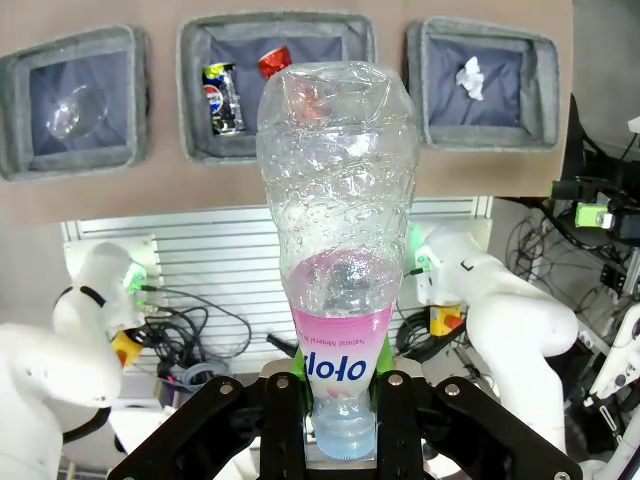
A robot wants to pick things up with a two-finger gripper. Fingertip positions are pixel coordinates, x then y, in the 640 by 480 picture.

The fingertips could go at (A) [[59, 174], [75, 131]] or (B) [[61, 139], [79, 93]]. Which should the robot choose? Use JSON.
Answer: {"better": "B", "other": "finger_hits_object"}

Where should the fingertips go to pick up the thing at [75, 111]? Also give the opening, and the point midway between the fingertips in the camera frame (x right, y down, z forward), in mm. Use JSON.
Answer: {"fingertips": [[53, 101], [83, 141]], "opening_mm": 87, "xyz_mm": [-383, -187, 425]}

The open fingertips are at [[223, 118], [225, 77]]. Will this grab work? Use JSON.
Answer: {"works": false, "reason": "too_narrow"}

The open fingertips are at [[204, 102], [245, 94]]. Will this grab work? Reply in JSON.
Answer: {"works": true}

